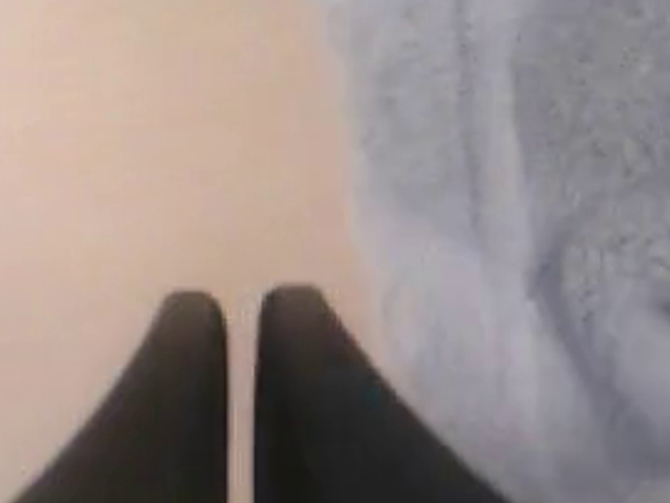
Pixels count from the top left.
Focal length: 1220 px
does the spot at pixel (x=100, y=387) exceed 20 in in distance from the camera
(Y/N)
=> N
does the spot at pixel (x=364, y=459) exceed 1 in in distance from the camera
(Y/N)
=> Y
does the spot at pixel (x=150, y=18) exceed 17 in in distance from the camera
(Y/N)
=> N
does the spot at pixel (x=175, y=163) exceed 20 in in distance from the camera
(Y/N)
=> N
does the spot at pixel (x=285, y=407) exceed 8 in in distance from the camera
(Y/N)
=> N
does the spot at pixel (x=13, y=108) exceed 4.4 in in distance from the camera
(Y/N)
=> Y
